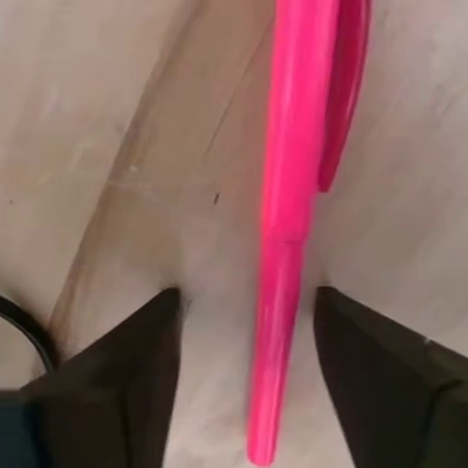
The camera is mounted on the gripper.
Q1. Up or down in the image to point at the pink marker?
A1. up

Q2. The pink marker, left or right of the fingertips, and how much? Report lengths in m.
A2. right by 0.008 metres

